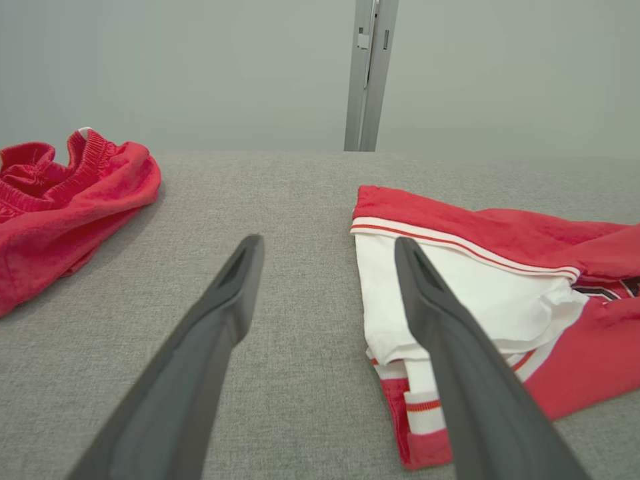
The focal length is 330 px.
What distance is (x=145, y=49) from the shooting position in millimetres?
607

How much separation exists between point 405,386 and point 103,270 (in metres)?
0.230

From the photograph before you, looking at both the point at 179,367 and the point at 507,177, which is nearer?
the point at 179,367

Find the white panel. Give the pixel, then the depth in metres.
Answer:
[475, 300], 0.211 metres

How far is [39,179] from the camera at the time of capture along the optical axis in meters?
0.268

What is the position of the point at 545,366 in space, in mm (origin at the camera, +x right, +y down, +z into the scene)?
(132, 74, 191)

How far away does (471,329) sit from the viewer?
0.239ft

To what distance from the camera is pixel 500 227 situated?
0.844ft

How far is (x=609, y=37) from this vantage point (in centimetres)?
66.4

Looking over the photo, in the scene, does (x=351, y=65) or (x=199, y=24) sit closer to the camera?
(x=199, y=24)

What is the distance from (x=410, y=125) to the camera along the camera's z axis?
0.749 metres

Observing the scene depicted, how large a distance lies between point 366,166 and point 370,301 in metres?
0.244

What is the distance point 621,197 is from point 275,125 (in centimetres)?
61.2

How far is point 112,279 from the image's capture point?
9.43 inches

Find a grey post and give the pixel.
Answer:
[366, 67]

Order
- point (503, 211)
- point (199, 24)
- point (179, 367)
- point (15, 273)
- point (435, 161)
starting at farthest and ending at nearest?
point (199, 24) > point (435, 161) > point (503, 211) > point (15, 273) > point (179, 367)

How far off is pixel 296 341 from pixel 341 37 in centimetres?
62.9

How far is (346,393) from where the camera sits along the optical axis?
18.7 centimetres

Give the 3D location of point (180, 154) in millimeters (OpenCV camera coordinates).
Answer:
(-189, -116, 432)
